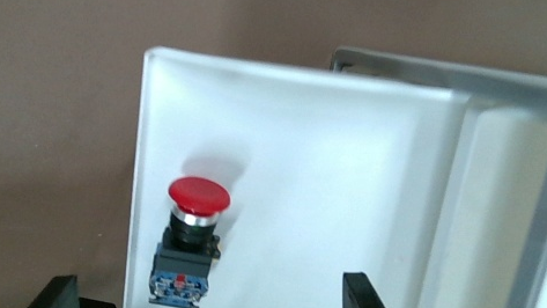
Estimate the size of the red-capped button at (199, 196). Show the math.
True size ≈ 3.5 cm
Opposite edges: (170, 187), (226, 205)
Apparent size = √((226 - 170)² + (205 - 187)²) = 59 px
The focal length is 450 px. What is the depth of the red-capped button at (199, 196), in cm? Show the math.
Distance = focal length × true size / apparent size = 450 × 3.5 / 59 = 26.7 cm
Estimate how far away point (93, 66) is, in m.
0.413
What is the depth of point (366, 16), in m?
0.425
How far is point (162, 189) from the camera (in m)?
0.281
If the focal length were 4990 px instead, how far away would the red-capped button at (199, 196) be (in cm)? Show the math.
Distance = focal length × true size / apparent size = 4990 × 3.5 / 59 = 296.0 cm
